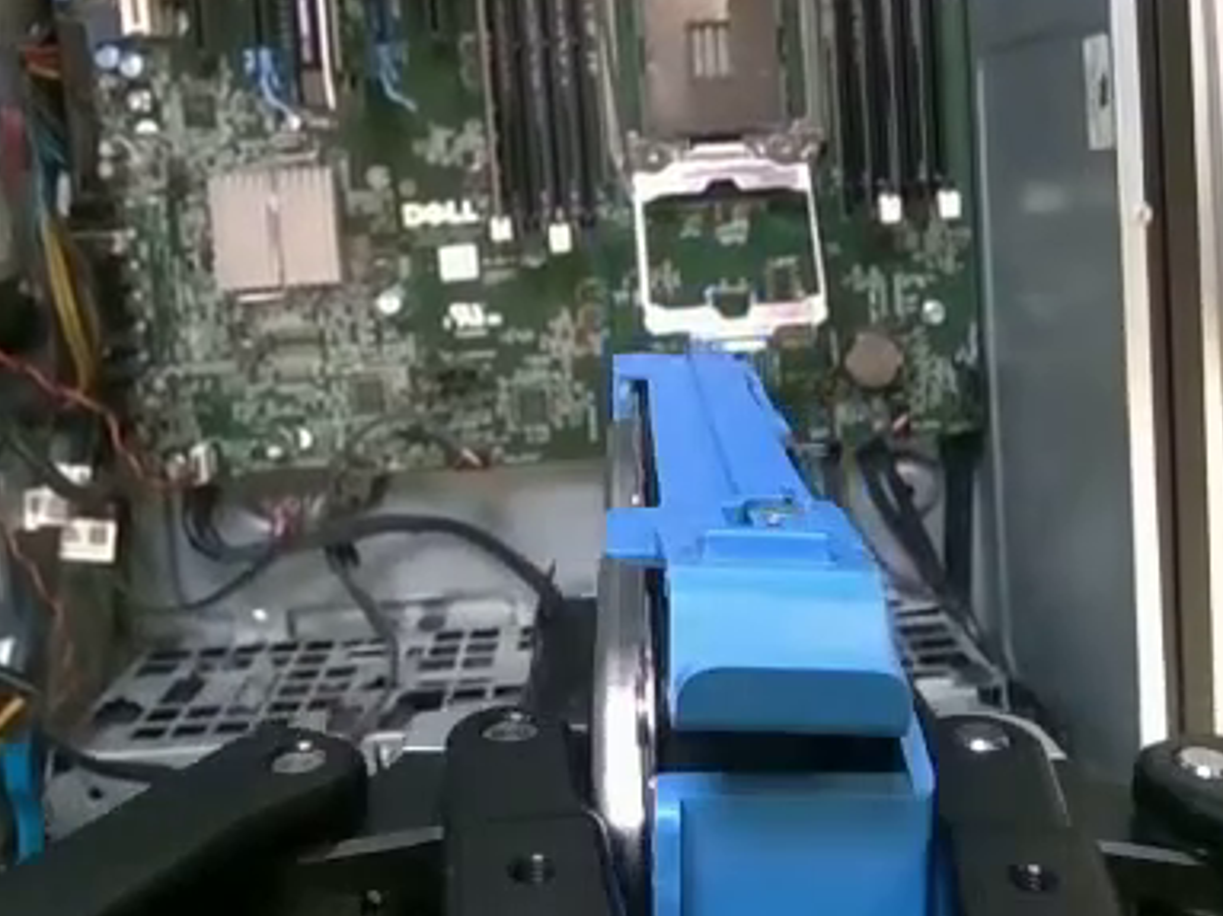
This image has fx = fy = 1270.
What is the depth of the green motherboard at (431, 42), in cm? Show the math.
True size ~ 30.7 cm
Edge pixels: (90, 66), (959, 5)
Size in the image = sqrt((959 - 90)**2 + (66 - 5)**2) = 871 px
Distance = focal length * true size / size in the image = 1270 * 30.7 / 871 = 44.8 cm
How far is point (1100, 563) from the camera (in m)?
0.346
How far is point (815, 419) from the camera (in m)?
0.465
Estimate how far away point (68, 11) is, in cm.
44.3
